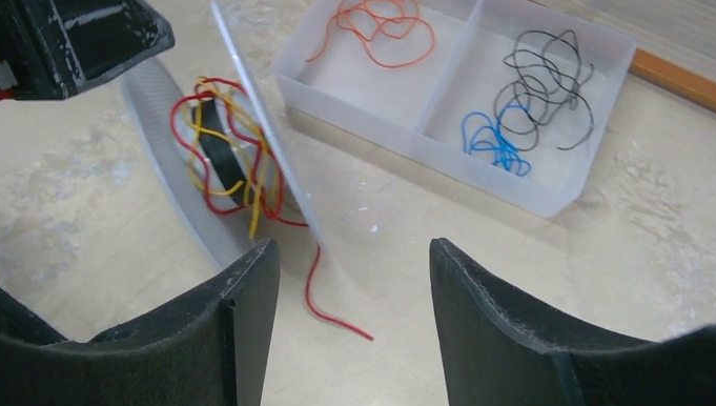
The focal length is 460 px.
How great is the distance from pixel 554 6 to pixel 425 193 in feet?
0.84

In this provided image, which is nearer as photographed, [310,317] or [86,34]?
[86,34]

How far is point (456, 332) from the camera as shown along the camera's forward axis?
0.366ft

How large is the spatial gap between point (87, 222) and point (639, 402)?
493 mm

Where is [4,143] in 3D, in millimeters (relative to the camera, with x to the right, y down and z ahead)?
(-371, -62, 475)

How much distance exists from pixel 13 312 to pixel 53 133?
0.604 feet

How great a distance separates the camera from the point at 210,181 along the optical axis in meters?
0.31

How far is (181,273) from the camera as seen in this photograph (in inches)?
16.60

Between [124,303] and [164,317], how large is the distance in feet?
1.26

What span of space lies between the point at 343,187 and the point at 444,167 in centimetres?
9.7

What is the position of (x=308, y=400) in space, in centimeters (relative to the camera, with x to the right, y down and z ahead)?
(-4.2, 16.5, 38.3)

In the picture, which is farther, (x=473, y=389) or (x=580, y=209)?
(x=580, y=209)

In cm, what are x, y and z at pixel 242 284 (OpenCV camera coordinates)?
(-2.6, 1.8, 10.3)

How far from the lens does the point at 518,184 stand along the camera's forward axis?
1.247 feet

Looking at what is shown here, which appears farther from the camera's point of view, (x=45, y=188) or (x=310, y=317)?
(x=45, y=188)

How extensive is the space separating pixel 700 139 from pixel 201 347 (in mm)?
508

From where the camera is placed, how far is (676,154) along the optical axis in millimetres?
427

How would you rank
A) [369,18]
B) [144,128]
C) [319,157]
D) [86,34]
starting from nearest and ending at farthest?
1. [86,34]
2. [144,128]
3. [319,157]
4. [369,18]

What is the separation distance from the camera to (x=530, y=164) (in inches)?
16.67

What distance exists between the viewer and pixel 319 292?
1.343ft

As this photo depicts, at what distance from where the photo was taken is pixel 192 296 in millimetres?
96

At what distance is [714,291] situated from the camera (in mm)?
388

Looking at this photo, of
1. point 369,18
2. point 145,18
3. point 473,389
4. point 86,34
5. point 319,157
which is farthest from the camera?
point 369,18
